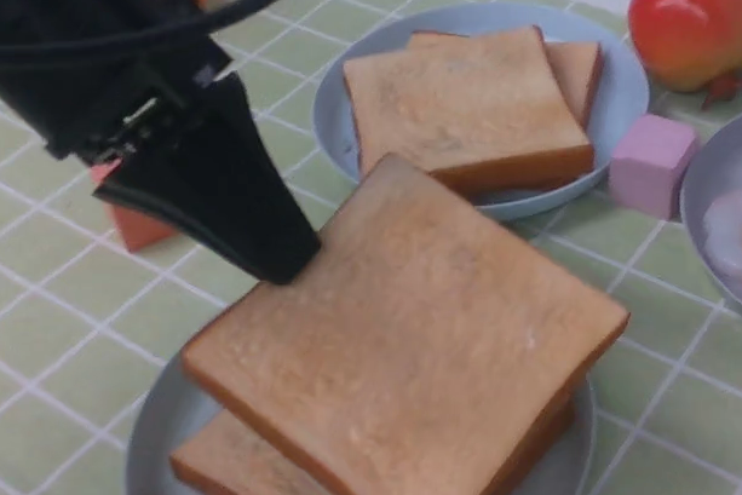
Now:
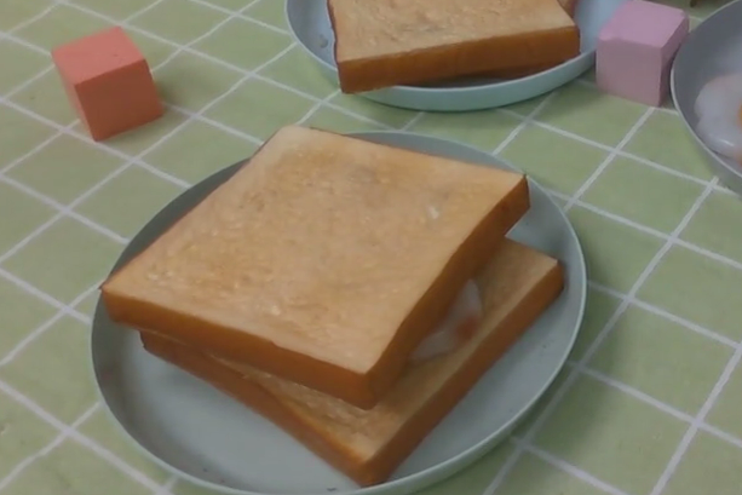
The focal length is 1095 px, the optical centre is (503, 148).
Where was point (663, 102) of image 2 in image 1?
[673, 217]
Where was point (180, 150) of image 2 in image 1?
[210, 262]
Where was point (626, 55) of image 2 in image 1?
[638, 172]
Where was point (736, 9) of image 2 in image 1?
out of view
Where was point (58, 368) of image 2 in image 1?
out of view
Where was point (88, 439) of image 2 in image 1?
out of view
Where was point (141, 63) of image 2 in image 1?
hidden
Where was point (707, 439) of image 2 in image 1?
out of view
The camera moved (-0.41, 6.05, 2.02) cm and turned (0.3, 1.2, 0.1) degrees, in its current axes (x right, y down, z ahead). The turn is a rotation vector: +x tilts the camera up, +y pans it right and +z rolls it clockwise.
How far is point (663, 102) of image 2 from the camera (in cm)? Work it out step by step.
In image 1: (673, 217)
Lens distortion: small
Corrected for the turn = (673, 217) rotated by (-0.3, -1.2, -0.1) degrees = (650, 222)
Shift in y = 222 - 102 = 120 px
Pixels from centre = 222 - 148 = 74 px
Depth = (focal length × move down - pixels from centre × move ahead) / shift = (1095 × 6.05 - 74 × 2.02) / 120 = (6624.75 - 149.48) / 120 = 6475.27 / 120 = 54.0 cm
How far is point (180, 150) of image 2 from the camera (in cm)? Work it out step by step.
In image 1: (210, 262)
Lens distortion: small
Corrected for the turn = (210, 262) rotated by (-0.3, -1.2, -0.1) degrees = (185, 269)
Shift in y = 269 - 150 = 119 px
Pixels from centre = 269 - 148 = 121 px
Depth = (focal length × move down - pixels from centre × move ahead) / shift = (1095 × 6.05 - 121 × 2.02) / 119 = (6624.75 - 244.42) / 119 = 6380.33 / 119 = 53.6 cm
